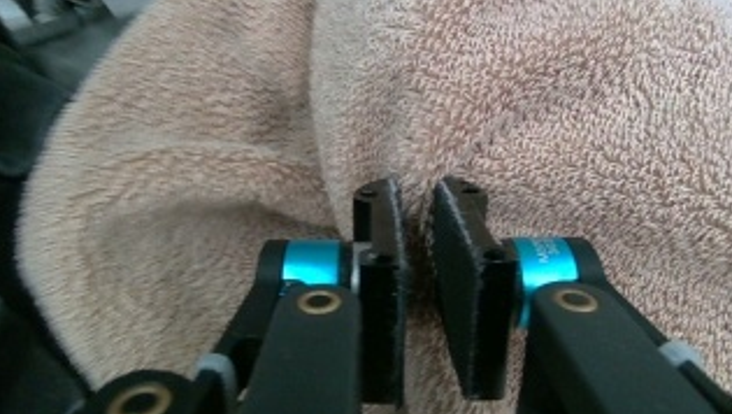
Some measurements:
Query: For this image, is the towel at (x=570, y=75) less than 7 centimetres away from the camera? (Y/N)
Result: N
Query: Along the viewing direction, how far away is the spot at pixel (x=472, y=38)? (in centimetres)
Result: Roughly 12.6 centimetres.
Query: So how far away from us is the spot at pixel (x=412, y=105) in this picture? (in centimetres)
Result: Close to 12.6 centimetres.
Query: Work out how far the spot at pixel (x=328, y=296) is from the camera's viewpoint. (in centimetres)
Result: I'd estimate 7.3 centimetres.
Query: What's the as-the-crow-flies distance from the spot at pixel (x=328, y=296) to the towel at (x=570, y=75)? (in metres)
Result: About 0.091 metres, straight-line.
